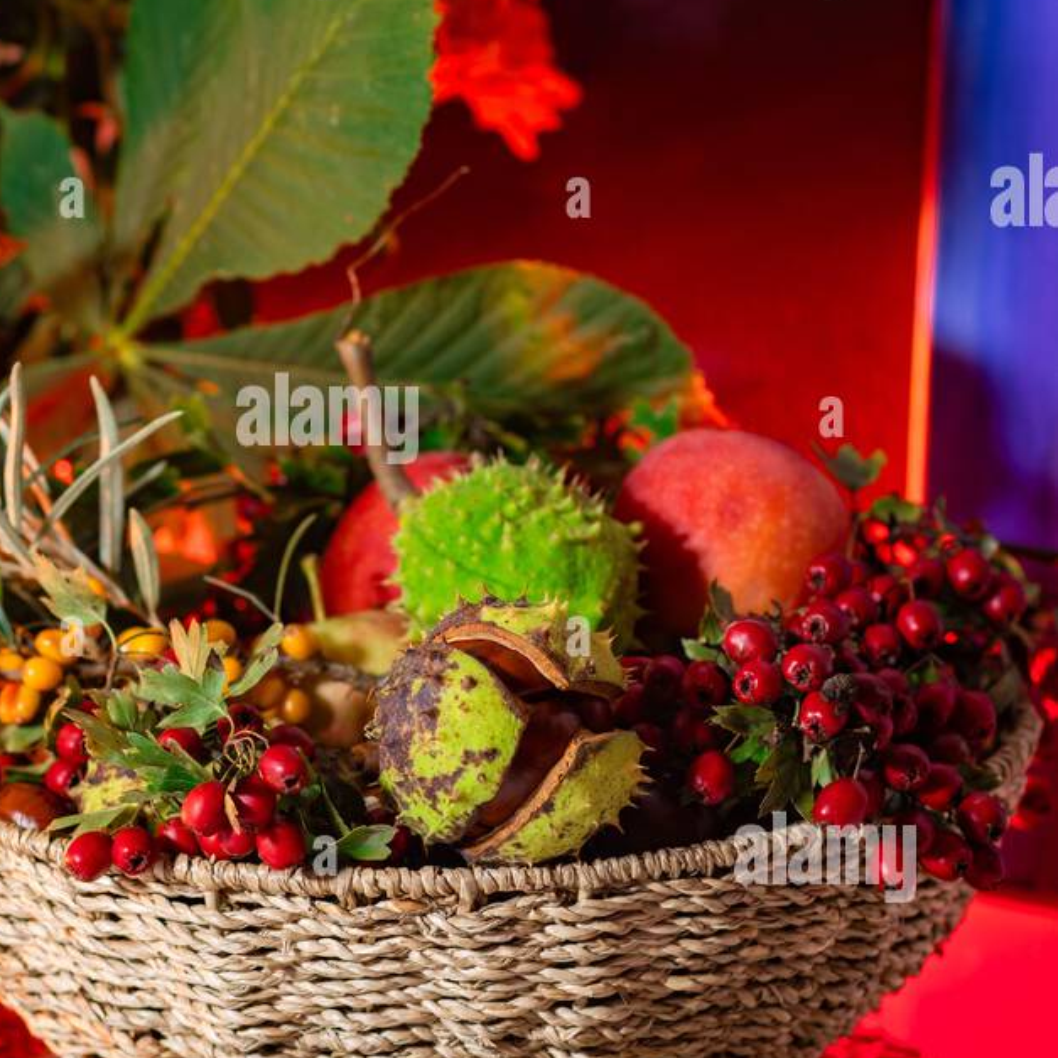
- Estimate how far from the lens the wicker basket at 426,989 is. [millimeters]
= 777
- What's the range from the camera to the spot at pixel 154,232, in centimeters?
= 106.7
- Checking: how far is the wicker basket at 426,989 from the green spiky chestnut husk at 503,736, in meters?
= 0.061
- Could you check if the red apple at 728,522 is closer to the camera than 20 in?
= No
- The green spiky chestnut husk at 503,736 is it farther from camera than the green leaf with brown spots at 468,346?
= No
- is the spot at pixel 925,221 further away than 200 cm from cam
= No
